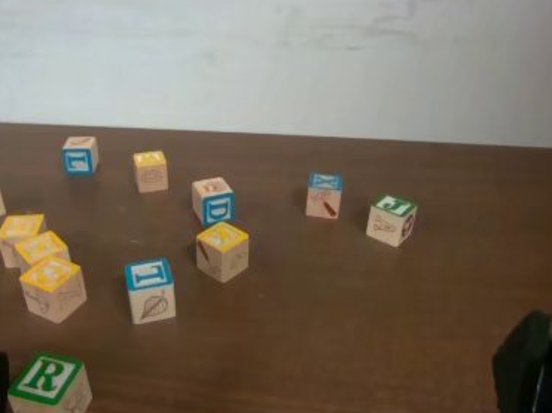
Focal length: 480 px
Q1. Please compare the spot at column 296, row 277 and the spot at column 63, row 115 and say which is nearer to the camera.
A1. The spot at column 296, row 277

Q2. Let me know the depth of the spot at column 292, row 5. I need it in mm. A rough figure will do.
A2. 541 millimetres

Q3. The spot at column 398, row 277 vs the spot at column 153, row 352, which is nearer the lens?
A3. The spot at column 153, row 352

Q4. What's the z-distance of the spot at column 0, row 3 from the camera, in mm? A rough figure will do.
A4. 538 millimetres

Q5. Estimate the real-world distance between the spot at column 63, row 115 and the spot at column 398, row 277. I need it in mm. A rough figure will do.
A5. 471 millimetres

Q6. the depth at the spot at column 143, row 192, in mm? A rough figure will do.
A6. 479 millimetres

